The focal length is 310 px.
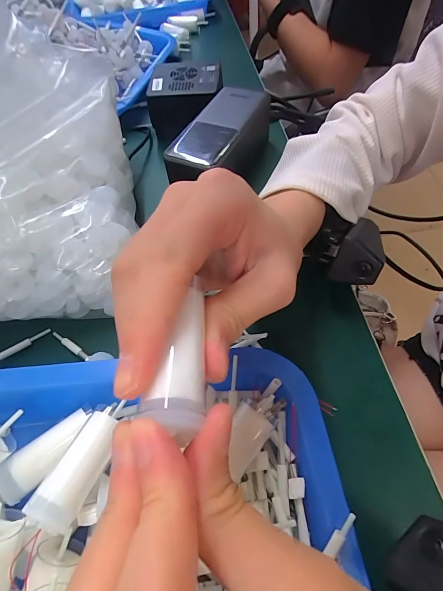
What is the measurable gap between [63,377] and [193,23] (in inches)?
24.14

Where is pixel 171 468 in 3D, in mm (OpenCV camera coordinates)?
(-12, 40, 72)

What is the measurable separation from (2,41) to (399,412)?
15.47 inches

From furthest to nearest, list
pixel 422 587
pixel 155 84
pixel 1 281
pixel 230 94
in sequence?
pixel 155 84 → pixel 230 94 → pixel 1 281 → pixel 422 587

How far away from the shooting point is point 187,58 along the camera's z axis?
1.628 feet

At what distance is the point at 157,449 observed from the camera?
7.5 cm

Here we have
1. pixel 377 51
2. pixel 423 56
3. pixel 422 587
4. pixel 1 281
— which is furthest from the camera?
pixel 377 51

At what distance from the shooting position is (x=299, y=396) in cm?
17.4

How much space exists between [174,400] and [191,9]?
660 mm

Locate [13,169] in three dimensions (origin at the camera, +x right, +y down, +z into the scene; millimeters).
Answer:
(-133, -81, 199)

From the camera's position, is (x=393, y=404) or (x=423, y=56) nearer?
(x=393, y=404)

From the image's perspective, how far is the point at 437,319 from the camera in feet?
1.245

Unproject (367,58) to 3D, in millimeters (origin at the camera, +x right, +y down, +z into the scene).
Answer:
(248, -402, 529)

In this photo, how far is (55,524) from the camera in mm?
126

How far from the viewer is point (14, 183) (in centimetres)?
19.9

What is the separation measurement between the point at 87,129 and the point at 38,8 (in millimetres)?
301

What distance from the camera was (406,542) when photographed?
12.5 cm

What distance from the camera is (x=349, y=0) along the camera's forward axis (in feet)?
1.603

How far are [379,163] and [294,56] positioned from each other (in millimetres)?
483

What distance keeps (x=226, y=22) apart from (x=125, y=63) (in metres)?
0.278

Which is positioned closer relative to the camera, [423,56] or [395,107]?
[423,56]

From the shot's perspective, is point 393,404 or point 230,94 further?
point 230,94

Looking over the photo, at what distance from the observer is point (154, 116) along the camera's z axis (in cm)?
34.4
